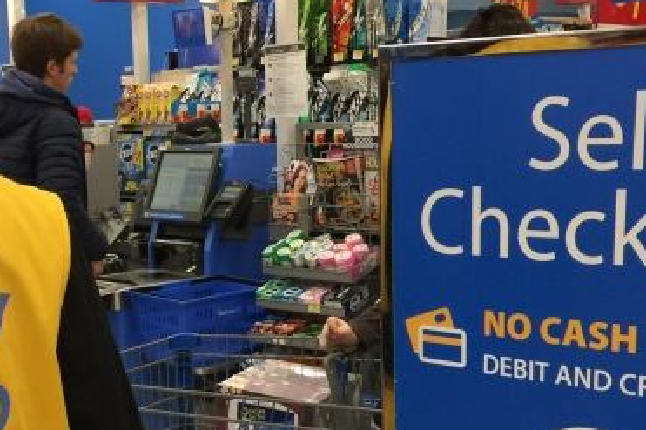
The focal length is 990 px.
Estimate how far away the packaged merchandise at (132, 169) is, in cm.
557.8
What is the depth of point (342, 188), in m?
3.59
